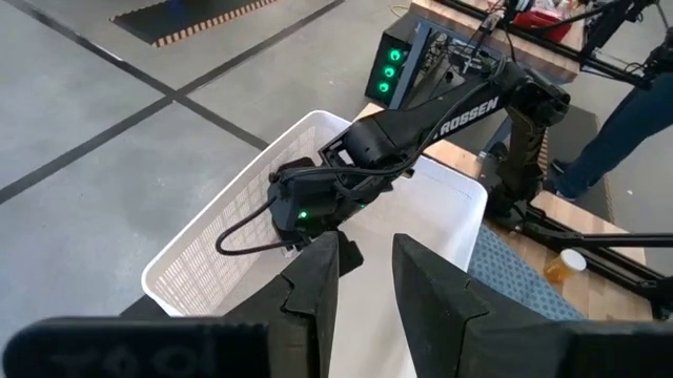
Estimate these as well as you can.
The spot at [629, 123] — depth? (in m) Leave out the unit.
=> 1.60
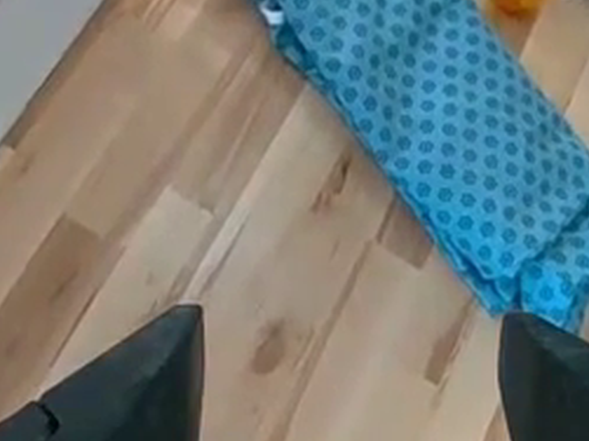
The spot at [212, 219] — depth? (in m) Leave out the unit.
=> 0.49
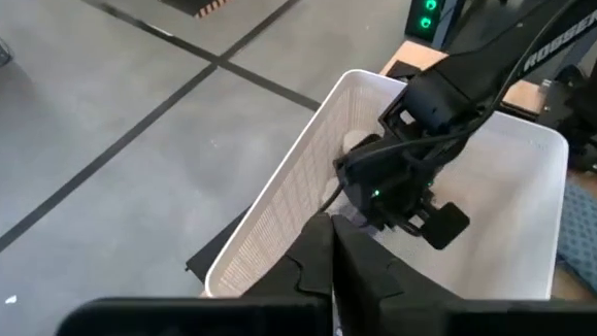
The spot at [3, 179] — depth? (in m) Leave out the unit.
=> 1.69
